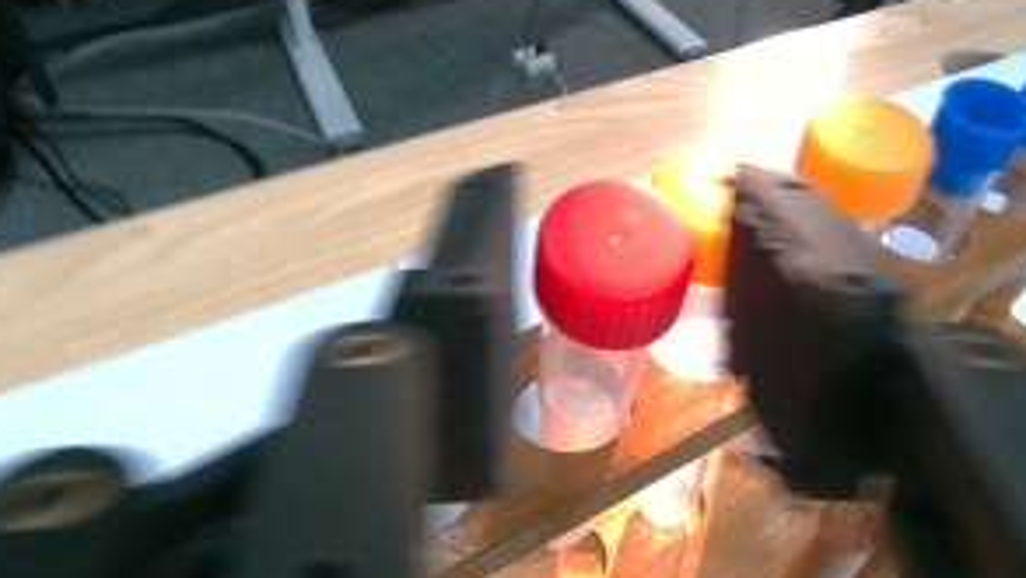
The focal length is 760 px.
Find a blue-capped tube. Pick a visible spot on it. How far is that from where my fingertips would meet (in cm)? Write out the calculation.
Where the fingertips would meet: pixel (617, 255), depth ~ 11.4 cm
Blue-capped tube: pixel (982, 124), depth ~ 14.4 cm
Forward = object depth - fingertip depth = 14.4 - 11.4 = 3.0 cm
Right of the fingertips ~ 7.2 cm
Down from the fingertips ~ -2.3 cm
Distance = sqrt(forward**2 + right**2 + down**2) = sqrt(3.0**2 + 7.2**2 + (-2.3)**2) = 8.1 cm
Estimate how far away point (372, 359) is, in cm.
6.7
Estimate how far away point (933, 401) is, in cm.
6.1
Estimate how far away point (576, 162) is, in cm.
35.7
